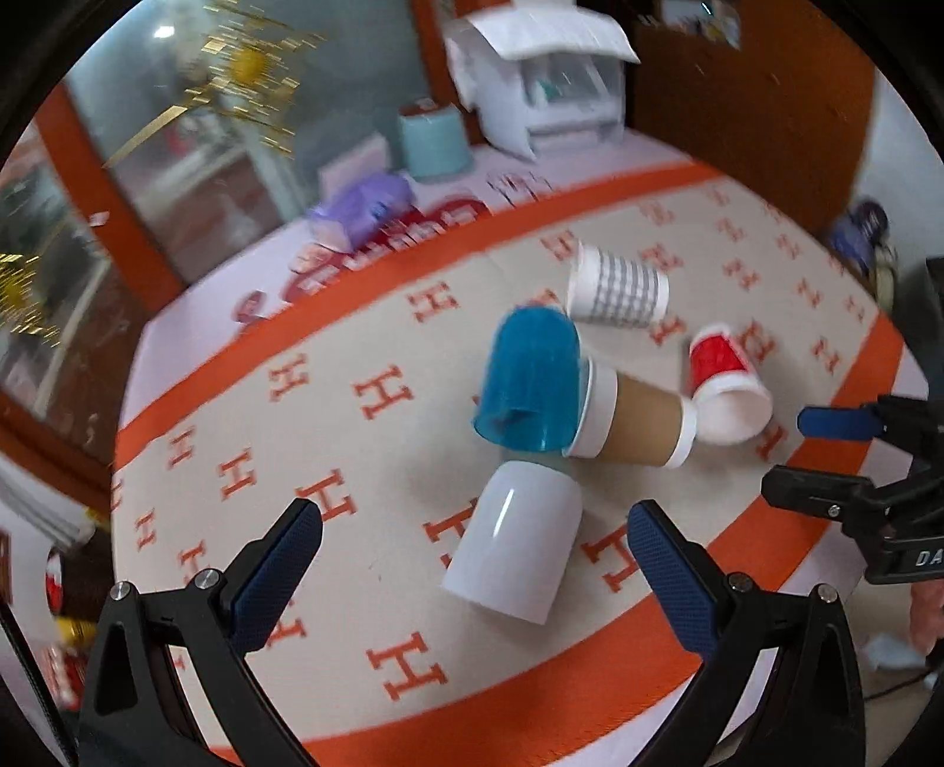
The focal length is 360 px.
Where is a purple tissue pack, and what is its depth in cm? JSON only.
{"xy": [355, 214], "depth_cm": 42.8}
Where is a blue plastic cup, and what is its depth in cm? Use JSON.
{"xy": [529, 408], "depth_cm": 22.8}
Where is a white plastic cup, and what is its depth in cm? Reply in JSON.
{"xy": [513, 552], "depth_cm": 18.7}
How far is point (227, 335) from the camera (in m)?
0.42
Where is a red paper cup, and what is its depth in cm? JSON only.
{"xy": [732, 400], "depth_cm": 21.9}
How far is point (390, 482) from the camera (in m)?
0.28
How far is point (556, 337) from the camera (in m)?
0.26
